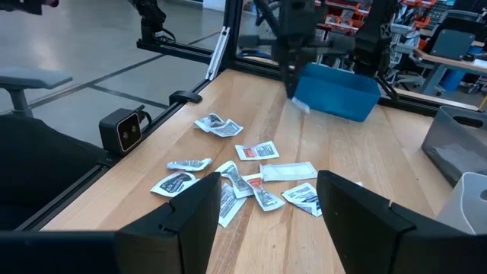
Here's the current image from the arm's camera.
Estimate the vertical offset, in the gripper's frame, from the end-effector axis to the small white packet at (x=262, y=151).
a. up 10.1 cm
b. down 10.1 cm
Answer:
b
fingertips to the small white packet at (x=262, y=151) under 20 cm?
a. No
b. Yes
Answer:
a
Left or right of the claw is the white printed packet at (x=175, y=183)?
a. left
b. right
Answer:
a
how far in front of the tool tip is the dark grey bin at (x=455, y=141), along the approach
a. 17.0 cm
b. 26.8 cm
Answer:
b
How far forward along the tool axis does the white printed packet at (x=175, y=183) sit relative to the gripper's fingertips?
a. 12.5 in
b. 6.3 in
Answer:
b
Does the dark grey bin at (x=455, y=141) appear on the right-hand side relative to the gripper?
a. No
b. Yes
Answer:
b
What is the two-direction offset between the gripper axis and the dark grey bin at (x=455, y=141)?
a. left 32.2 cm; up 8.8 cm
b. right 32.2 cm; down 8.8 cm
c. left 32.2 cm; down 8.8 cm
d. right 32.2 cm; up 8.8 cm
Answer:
b
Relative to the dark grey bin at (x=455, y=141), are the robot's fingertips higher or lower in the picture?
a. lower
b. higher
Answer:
a
